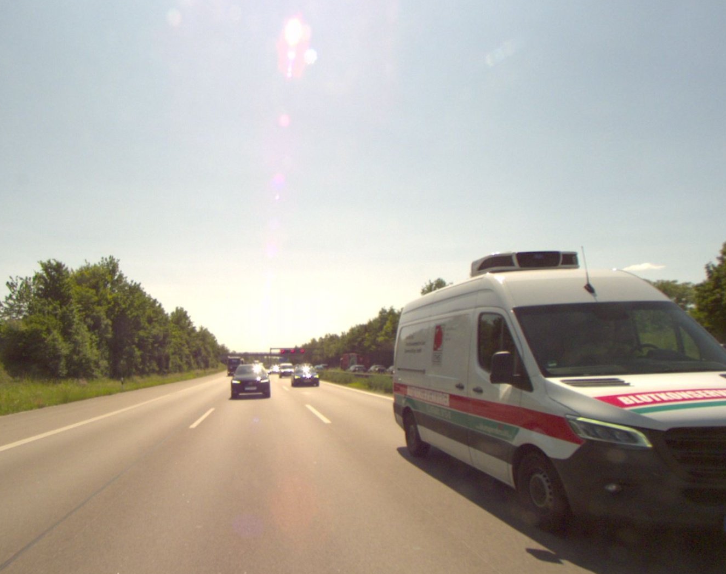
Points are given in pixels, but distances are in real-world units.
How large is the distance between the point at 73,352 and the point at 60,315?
3071 mm

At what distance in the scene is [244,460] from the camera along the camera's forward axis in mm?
8138

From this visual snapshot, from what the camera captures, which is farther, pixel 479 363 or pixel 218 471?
pixel 479 363

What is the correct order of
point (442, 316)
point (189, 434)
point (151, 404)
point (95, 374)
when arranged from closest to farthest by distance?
point (442, 316) → point (189, 434) → point (151, 404) → point (95, 374)

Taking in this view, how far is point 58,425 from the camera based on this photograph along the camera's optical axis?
1367 cm

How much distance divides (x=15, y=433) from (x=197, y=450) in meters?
7.10

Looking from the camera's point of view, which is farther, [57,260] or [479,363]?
[57,260]

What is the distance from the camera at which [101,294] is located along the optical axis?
44959 mm

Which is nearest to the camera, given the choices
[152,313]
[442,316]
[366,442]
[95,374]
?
[442,316]

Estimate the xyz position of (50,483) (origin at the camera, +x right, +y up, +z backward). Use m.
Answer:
(-4.61, -2.86, -6.33)

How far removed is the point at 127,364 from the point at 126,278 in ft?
31.9

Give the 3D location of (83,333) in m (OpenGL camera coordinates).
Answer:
(-22.13, -3.36, -36.19)

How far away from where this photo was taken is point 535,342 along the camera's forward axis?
824 centimetres

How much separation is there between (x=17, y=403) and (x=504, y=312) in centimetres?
2197

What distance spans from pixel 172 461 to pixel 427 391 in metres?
4.54

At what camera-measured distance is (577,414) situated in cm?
671

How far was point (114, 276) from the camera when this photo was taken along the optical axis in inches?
1956

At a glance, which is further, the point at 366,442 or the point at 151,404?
the point at 151,404

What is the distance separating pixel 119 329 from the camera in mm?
47561

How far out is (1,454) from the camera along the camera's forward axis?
28.4ft

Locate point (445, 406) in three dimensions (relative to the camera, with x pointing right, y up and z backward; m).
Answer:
(1.05, -1.60, -6.81)

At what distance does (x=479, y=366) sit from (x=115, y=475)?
6173 mm

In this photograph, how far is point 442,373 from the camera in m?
8.76
